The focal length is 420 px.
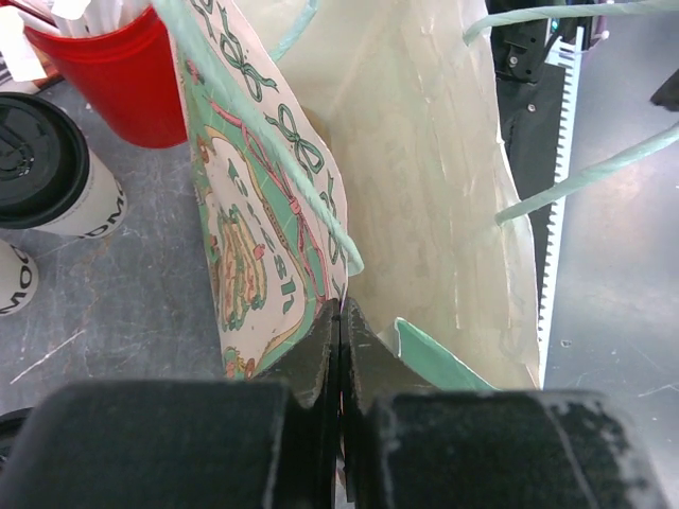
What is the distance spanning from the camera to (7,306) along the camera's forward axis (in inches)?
13.00

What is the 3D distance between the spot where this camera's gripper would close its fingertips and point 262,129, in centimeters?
7.1

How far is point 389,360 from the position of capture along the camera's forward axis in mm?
92

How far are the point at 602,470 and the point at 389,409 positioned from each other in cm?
1.6

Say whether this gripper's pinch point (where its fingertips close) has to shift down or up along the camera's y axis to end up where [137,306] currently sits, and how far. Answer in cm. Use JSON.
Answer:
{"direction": "down", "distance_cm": 2.7}

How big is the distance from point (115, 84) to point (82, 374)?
0.24 m

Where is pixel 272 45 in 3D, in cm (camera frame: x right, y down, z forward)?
(-4.2, -12.0, 23.4)

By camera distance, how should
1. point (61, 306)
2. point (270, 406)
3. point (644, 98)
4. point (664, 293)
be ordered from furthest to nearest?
point (644, 98)
point (664, 293)
point (61, 306)
point (270, 406)

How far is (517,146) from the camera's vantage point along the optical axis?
0.43m

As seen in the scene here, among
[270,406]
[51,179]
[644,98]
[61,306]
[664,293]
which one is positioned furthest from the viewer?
[644,98]

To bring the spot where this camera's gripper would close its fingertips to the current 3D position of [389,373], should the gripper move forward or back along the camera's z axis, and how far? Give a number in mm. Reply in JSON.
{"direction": "back", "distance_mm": 66}

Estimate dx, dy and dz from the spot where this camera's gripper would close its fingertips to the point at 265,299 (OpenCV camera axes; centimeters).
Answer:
(-4.0, 0.4, 6.9)

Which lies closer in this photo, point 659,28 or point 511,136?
point 511,136

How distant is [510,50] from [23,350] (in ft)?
1.80

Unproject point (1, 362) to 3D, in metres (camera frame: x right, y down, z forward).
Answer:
(-0.290, 0.090, 0.346)

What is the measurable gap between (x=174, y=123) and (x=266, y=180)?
23.7cm

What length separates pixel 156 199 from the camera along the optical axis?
385 millimetres

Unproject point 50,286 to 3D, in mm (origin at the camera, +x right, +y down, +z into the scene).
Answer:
(-259, 27, 361)

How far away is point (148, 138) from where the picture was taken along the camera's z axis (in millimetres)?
375

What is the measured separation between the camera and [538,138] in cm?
43.9

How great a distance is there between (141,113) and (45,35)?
0.308ft

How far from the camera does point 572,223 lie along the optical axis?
1.414 feet

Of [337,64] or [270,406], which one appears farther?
[337,64]

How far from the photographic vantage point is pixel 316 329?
0.372 feet

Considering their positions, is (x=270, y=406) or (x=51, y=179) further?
(x=51, y=179)

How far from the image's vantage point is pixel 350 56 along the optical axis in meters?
0.25

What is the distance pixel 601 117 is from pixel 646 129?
0.182 ft
